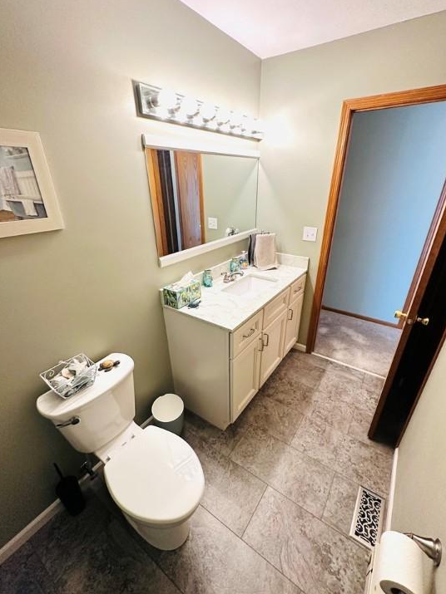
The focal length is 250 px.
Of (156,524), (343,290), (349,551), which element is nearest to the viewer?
(156,524)

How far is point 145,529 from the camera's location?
3.85ft

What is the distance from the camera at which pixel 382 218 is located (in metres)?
2.66

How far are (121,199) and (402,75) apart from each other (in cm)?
181

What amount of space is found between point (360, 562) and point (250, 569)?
504 mm

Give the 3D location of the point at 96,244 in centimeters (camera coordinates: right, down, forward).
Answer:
(-61, -25, 123)

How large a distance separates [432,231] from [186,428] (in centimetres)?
283

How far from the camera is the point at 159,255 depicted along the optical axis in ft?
5.08

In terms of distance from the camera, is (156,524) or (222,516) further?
(222,516)

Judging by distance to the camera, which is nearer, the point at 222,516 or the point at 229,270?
the point at 222,516

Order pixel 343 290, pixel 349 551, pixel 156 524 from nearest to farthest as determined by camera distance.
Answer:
pixel 156 524
pixel 349 551
pixel 343 290

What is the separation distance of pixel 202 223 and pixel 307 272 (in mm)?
1036

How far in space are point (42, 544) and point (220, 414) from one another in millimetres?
1057

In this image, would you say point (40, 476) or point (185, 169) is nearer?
point (40, 476)

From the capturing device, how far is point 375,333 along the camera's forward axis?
111 inches

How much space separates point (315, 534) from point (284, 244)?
198 centimetres

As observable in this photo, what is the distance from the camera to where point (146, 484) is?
107 cm

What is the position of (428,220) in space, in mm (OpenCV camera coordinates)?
(2006, -744, 2450)

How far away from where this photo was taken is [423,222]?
2.47 metres

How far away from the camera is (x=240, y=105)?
73.5 inches

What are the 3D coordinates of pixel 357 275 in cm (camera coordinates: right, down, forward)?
(159, -25, 297)

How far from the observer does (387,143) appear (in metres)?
2.45

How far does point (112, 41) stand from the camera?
1.12m
